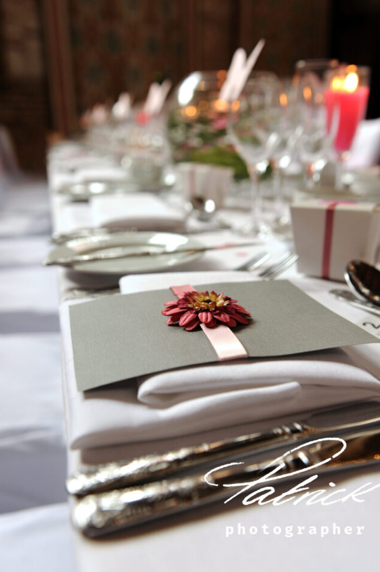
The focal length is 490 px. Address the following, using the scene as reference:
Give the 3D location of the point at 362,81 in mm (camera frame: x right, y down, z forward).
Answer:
(387, -458, 1101)

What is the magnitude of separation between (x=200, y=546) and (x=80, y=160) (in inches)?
92.1

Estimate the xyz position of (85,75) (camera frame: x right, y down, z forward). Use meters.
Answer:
(-1.15, -2.33, 5.45)

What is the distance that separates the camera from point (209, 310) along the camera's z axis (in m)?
0.42

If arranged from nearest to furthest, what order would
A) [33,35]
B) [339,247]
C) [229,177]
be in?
[339,247] → [229,177] → [33,35]

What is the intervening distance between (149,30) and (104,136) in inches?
130

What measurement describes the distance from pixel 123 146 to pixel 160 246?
5.66 feet

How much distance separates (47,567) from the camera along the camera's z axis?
1.42 feet

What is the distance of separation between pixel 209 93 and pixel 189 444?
4.42 ft

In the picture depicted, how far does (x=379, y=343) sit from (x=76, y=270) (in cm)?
37

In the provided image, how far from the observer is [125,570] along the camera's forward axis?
0.24 metres

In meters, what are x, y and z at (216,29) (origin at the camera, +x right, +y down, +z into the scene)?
(0.30, -2.95, 5.66)

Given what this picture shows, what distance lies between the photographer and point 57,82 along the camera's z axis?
5282 mm

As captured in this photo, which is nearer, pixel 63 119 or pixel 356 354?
pixel 356 354

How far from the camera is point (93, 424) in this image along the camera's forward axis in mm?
299

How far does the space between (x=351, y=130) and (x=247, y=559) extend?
102 centimetres

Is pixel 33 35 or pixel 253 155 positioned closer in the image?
pixel 253 155

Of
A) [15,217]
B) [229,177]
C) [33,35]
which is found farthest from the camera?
[33,35]

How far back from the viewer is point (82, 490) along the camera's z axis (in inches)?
10.6

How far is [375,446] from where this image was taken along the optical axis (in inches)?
12.5

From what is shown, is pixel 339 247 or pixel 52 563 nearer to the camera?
pixel 52 563

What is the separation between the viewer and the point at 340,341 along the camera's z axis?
0.37 m

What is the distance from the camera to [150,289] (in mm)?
514
